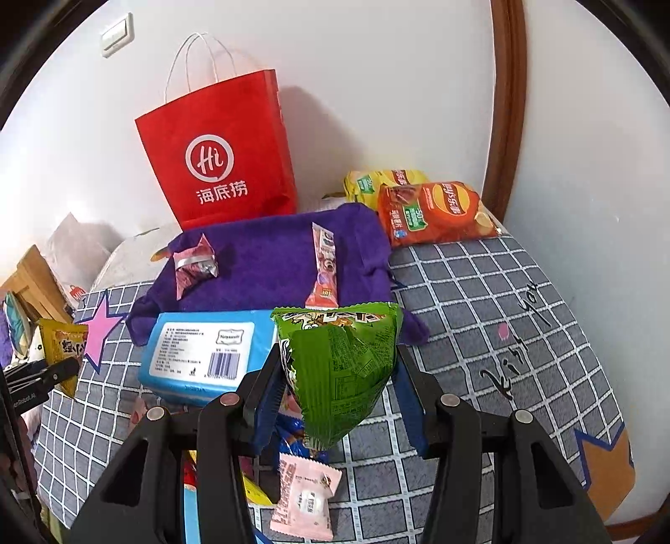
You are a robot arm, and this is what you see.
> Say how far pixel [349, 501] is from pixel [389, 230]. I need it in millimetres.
Roughly 333 mm.
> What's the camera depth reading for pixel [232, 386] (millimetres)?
Roughly 188 mm.
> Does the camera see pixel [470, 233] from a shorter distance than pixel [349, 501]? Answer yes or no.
No.
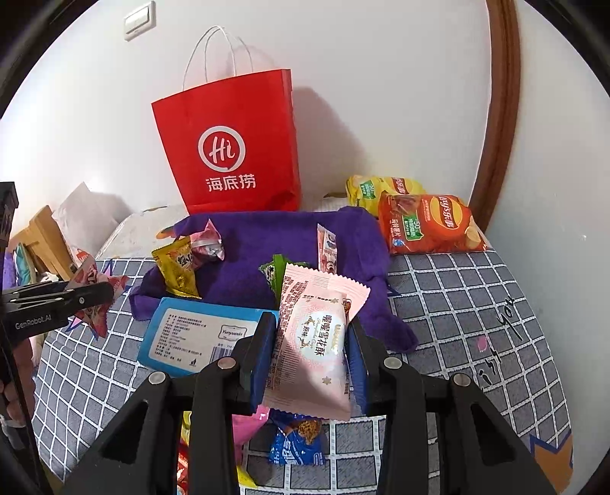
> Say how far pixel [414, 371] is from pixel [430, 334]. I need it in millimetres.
Roughly 216 mm.
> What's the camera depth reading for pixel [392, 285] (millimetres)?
Roughly 311 mm.
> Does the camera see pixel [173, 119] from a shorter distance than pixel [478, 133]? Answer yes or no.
Yes.
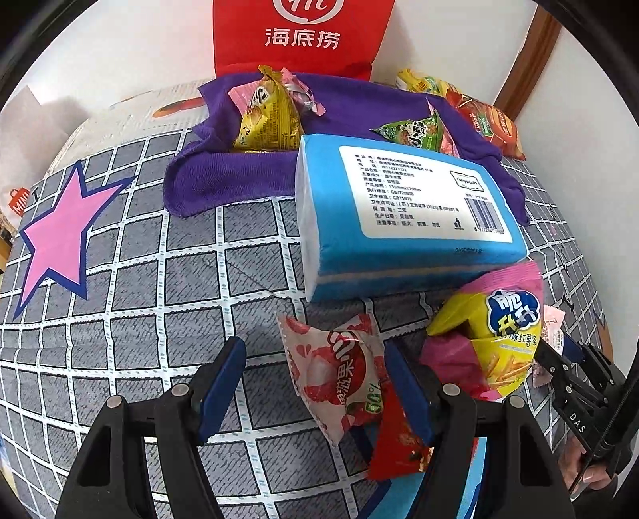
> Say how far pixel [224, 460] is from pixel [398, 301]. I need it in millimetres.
Roughly 142 mm.
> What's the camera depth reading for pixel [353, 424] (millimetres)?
Roughly 111 mm.
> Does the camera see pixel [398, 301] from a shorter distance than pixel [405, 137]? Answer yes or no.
Yes.
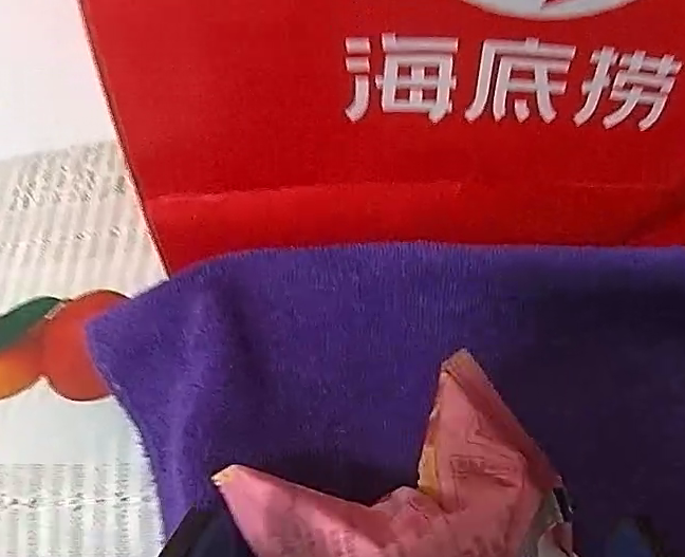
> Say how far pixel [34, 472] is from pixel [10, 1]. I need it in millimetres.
Roughly 198 mm.
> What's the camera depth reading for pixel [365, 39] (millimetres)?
Roughly 160 mm.
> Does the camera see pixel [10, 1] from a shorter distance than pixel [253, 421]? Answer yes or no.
No.
